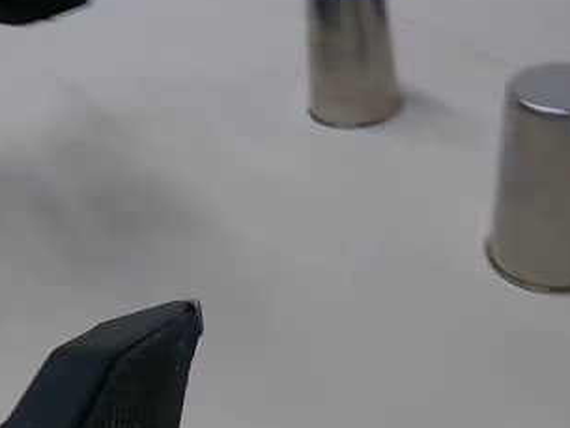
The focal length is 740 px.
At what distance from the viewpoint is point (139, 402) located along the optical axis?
3.18 inches

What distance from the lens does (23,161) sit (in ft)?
1.51

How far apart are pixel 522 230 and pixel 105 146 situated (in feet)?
0.89

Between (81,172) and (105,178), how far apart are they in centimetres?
1.9

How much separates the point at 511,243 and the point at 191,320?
9.02 inches

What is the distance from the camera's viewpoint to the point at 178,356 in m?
0.10

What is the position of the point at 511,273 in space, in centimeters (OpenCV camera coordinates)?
(9.8, 2.6, 31.3)

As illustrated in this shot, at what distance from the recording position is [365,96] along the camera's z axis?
0.44m

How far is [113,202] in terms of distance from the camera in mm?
408

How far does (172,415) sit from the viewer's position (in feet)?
0.30

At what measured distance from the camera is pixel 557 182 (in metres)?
0.28

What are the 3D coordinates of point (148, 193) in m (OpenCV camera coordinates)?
(-0.074, -0.011, 0.411)

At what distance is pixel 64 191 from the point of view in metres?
0.42

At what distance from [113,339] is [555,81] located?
0.810 feet

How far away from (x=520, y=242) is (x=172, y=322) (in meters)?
0.23

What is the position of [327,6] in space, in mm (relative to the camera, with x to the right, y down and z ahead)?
(24, -115, 412)

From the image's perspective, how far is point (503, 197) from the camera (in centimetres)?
30.2
